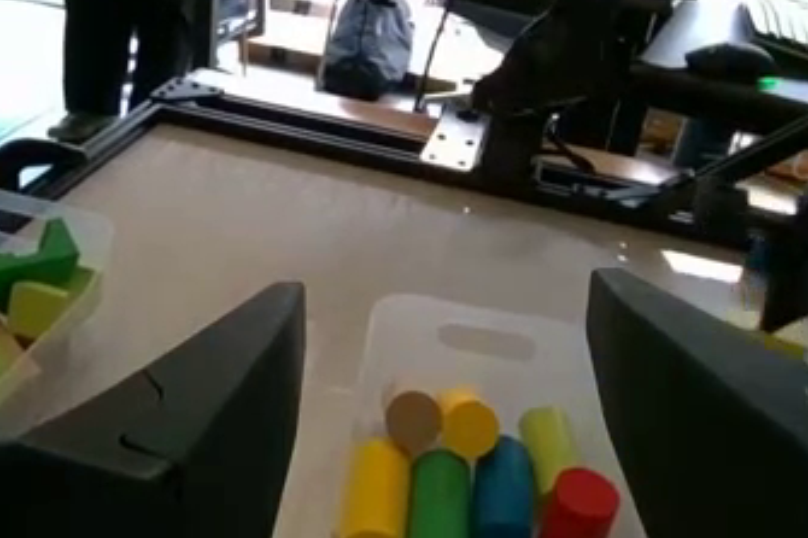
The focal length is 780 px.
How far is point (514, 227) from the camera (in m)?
0.710
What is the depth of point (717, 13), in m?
1.205
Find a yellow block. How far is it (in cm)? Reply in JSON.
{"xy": [375, 507], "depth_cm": 37.3}
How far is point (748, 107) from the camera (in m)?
0.953
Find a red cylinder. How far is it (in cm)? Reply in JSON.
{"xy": [584, 500], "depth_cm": 35.1}
